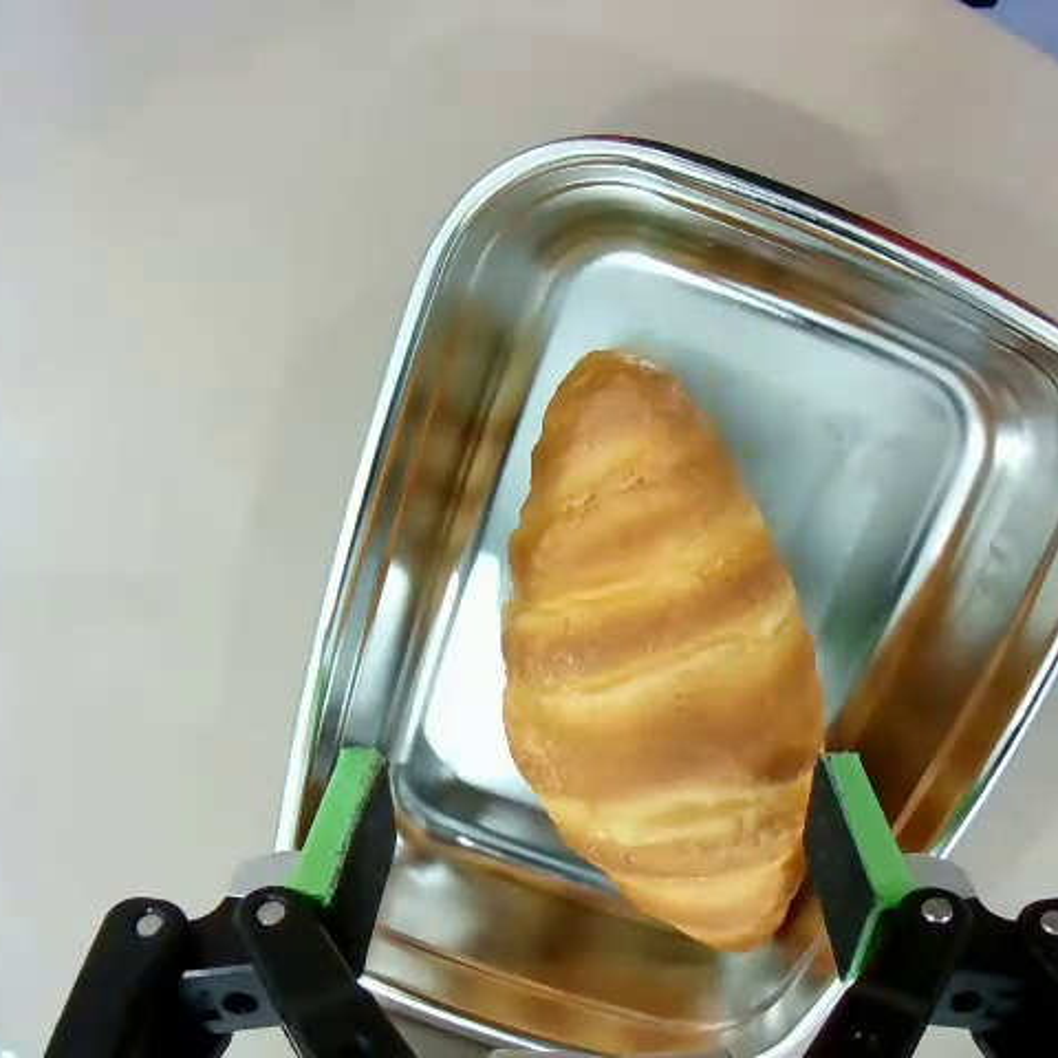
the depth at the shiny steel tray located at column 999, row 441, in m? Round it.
0.16m.

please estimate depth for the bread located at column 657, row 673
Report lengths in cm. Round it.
15cm.

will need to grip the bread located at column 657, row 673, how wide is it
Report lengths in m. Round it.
0.06m.

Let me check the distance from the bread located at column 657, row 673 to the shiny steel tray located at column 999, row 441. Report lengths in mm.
92mm.

